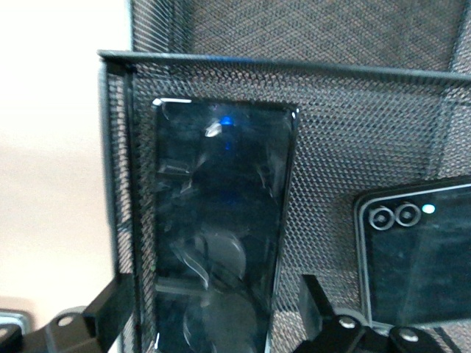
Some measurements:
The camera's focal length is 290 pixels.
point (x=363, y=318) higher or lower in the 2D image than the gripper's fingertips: lower
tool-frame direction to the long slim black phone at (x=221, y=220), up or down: up
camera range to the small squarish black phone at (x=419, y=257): 6.8 inches
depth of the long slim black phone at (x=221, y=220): 8.1 inches
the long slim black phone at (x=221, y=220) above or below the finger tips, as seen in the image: above
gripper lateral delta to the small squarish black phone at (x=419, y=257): right by 4.8 inches
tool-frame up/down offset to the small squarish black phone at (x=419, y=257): up by 0.4 inches
